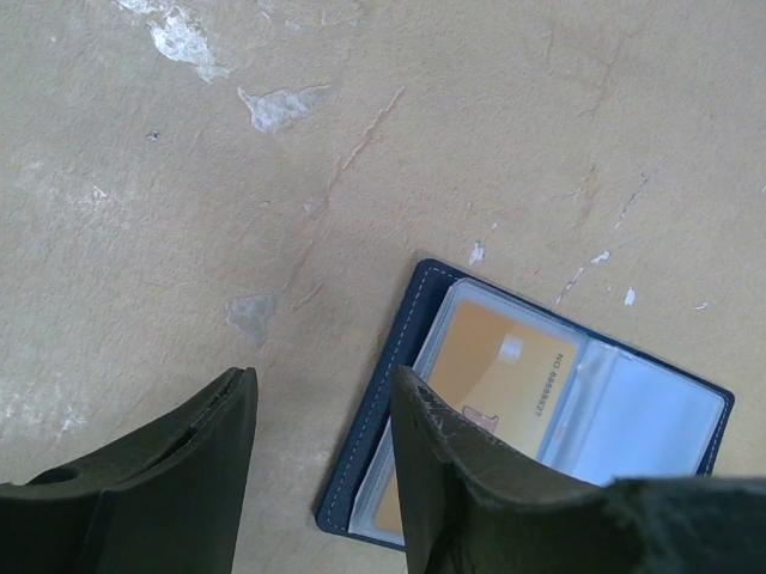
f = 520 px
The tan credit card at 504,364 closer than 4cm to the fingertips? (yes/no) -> no
